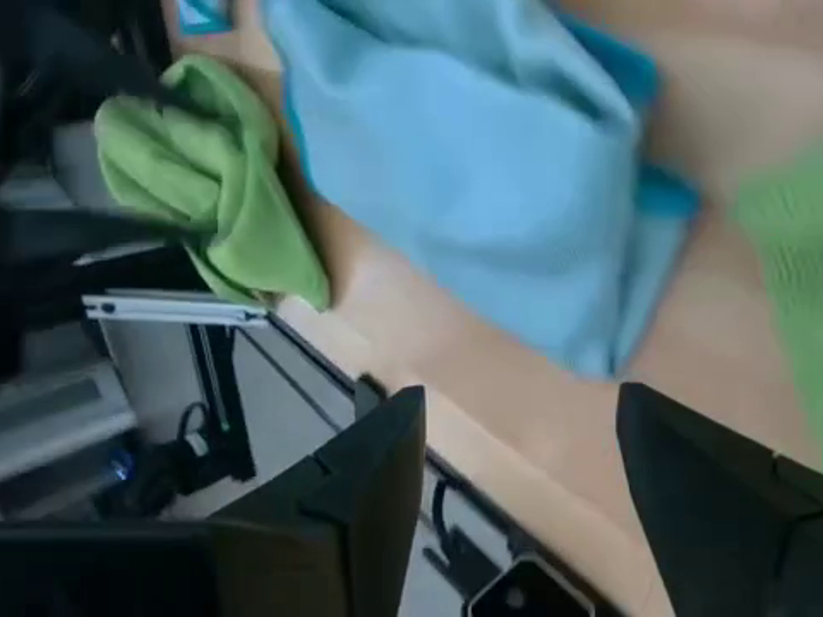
(1) How far in front of the tool tip does the towel @ (465, 172) sit along the approach axis, ignoring sideways offset (cm)? Reply in plain English.
Solution: The gripper's remaining advance to be level with the towel @ (465, 172) is 8cm.
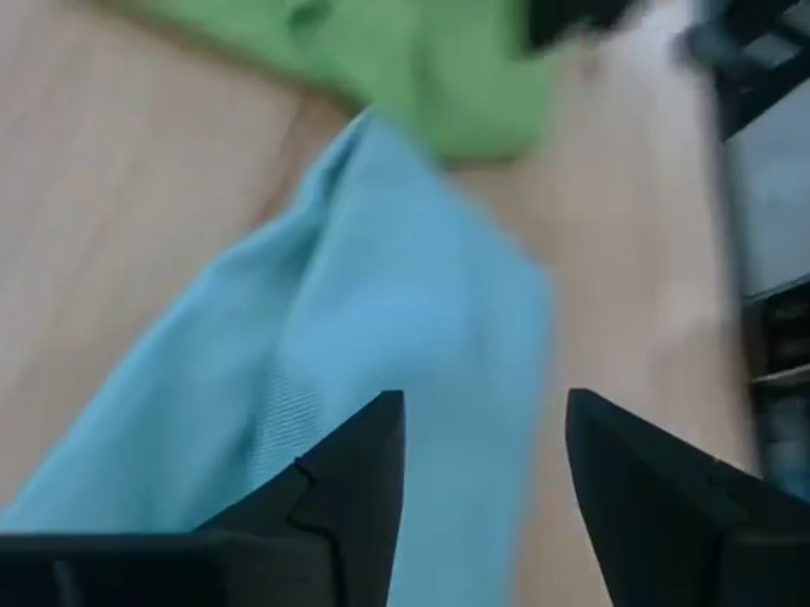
(2) How far in front of the tool tip does the cloth @ (382, 298) sit along the approach axis, ignoring sideways offset (cm)? Reply in plain English.
Solution: The gripper's remaining advance to be level with the cloth @ (382, 298) is 7cm.
